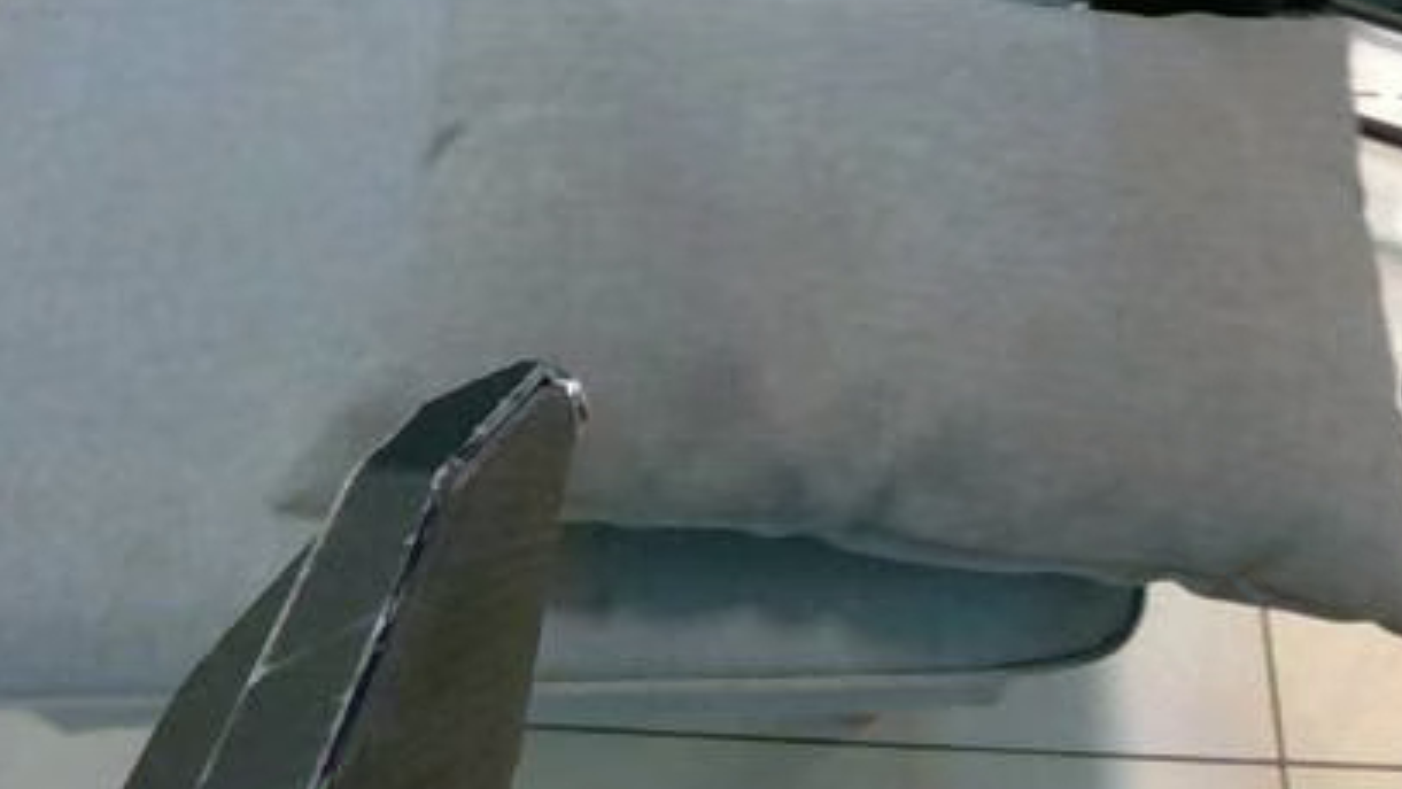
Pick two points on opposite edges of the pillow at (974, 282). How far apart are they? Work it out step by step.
True size: about 36.9 cm
Edges: (421, 220), (1382, 329)
Apparent size = sqrt((1382 - 421)^2 + (329 - 220)^2) = 967 px
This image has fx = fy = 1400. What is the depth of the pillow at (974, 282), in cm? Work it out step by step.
Distance from the camera = focal length * true size / apparent size = 1400 * 36.9 / 967 = 53.4 cm
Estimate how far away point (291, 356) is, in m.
0.59
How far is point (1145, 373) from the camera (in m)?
0.50
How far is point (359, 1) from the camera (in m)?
0.71
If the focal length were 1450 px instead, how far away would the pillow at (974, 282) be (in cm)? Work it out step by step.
Distance from the camera = focal length * true size / apparent size = 1450 * 36.9 / 967 = 55.3 cm
